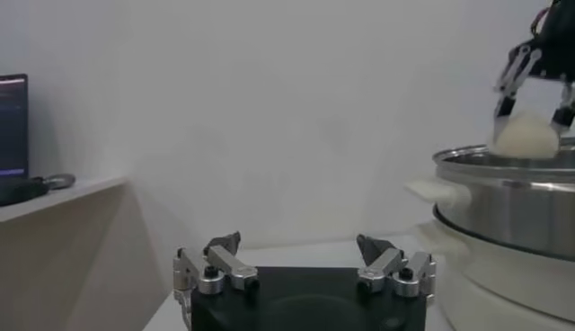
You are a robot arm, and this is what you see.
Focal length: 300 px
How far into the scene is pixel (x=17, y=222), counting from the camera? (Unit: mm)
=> Close to 738 mm.
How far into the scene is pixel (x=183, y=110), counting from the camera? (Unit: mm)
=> Close to 674 mm.
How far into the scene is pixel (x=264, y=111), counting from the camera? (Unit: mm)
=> Close to 663 mm.
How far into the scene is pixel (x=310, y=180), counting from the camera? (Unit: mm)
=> Close to 676 mm.
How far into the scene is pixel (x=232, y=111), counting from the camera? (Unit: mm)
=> Close to 668 mm.
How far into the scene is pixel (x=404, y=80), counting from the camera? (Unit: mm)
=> Close to 641 mm.
